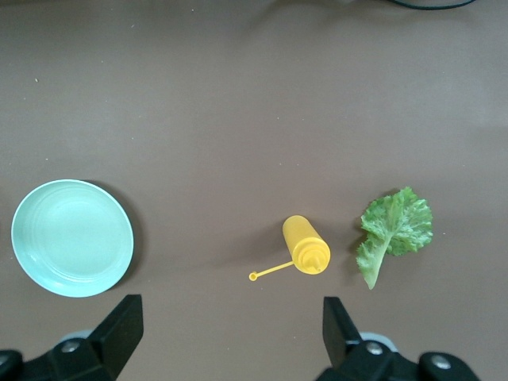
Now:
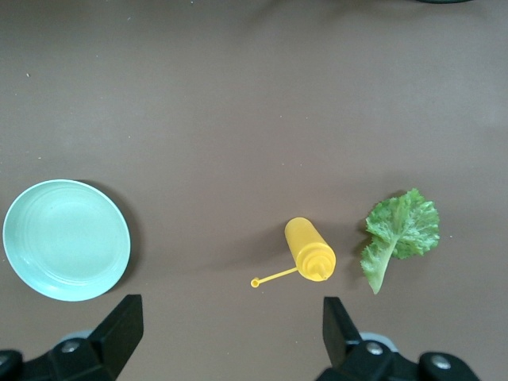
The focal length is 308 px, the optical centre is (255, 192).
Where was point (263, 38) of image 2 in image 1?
[261, 43]
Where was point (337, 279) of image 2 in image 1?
[334, 274]
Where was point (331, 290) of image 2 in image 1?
[328, 286]
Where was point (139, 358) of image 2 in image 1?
[141, 353]
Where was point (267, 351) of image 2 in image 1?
[266, 346]
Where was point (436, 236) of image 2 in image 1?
[430, 233]
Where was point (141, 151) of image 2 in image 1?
[144, 152]
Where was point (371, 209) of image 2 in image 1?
[366, 207]
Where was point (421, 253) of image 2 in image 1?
[415, 250]
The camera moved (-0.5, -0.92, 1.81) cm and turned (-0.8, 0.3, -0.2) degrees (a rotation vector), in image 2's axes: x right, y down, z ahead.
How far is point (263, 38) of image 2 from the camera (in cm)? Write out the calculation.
In image 1: (261, 43)
Lens distortion: small
Without the rotation = (261, 43) rotated by (0.8, -0.3, 0.2) degrees = (260, 38)
Shift in x = 260 − 263 = -3 px, too small to triangulate
Depth by eye ≈ 46.4 cm
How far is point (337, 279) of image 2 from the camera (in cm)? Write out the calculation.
In image 1: (334, 274)
Lens distortion: small
Without the rotation = (334, 274) rotated by (0.8, -0.3, 0.2) degrees = (332, 270)
Shift in y = 270 − 279 = -9 px, too small to triangulate
Depth by eye ≈ 52.0 cm
